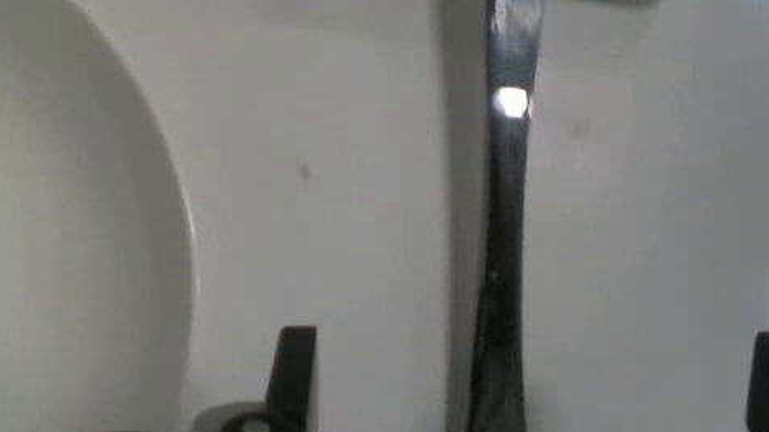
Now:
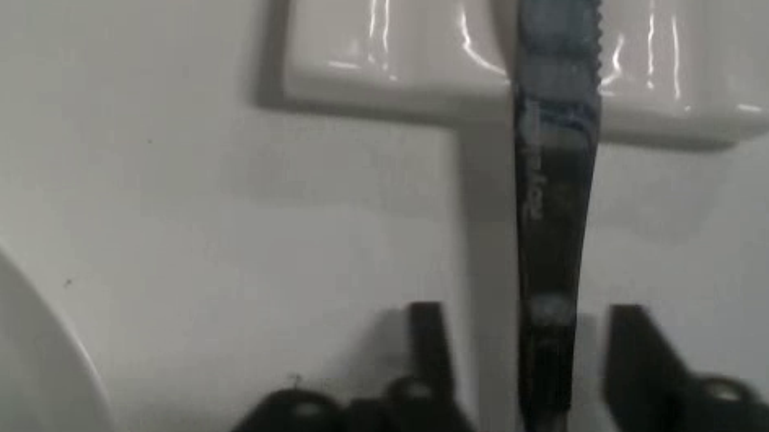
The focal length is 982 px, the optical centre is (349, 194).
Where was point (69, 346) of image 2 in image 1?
[130, 101]
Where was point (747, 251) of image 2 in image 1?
[665, 86]
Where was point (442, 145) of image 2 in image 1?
out of view
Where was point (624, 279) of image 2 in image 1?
[568, 102]
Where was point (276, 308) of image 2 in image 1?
[288, 106]
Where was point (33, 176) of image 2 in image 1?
out of view
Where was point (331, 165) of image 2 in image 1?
out of view
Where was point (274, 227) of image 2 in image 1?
[289, 41]
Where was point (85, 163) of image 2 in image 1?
out of view
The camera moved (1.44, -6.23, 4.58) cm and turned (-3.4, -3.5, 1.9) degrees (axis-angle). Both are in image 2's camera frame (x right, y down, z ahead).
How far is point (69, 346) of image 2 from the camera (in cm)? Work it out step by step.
Same point in image 1: (130, 101)
Lens distortion: small
Corrected for the turn = (130, 101) rotated by (3.4, 3.5, -1.9) degrees = (187, 50)
Parallax in y = 50 - 346 = -296 px
Pixels from centre = 50 - 194 = -144 px
Depth = (focal length * move down - pixels from centre * move ahead) / parallax = (982 * (-6.23) - (-144) * 4.58) / (-296) = (-6117.86 - (-659.52)) / (-296) = -5458.34 / (-296) = 18.4 cm
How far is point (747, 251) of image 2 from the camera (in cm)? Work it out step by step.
Same point in image 1: (665, 86)
Lens distortion: small
Corrected for the turn = (665, 86) rotated by (3.4, 3.5, -1.9) degrees = (731, 12)
Parallax in y = 12 - 251 = -239 px
Pixels from centre = 12 - 194 = -182 px
Depth = (focal length * move down - pixels from centre * move ahead) / parallax = (982 * (-6.23) - (-182) * 4.58) / (-239) = (-6117.86 - (-833.56)) / (-239) = -5284.3 / (-239) = 22.1 cm
